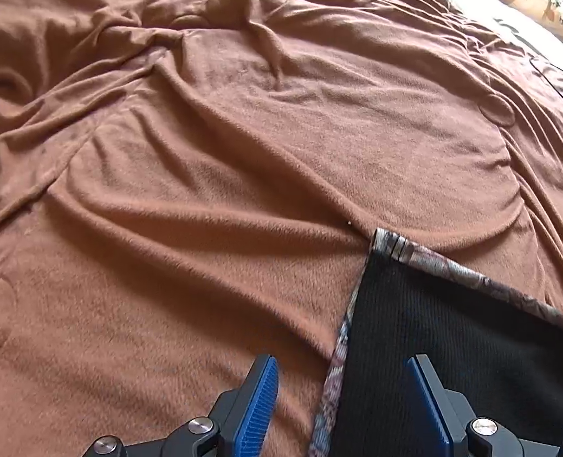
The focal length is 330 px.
Input: How far is the rumpled brown blanket at (227, 170) located from the spot at pixel (269, 263), in cm? Number only.
Output: 7.4
Input: How far is the spot at pixel (306, 202) located from the spot at pixel (387, 374), in cm? Number only.
Output: 11.5
Input: How far is the spot at pixel (274, 386) located from the spot at pixel (163, 208), in cm? Number only.
Output: 12.9
Input: How far is the spot at pixel (95, 80) located from the spot at pixel (457, 211), in cm? Number only.
Output: 35.1
Input: Would you say the rumpled brown blanket at (227, 170) lies more than 10 centimeters from where the camera is?
Output: Yes
Input: Please tell me whether the spot at pixel (95, 80) or the spot at pixel (387, 374) is farther from the camera.
Output: spot at pixel (95, 80)
Input: Find the depth of the spot at pixel (457, 211). Give it in cm. Number only.
Output: 23.9
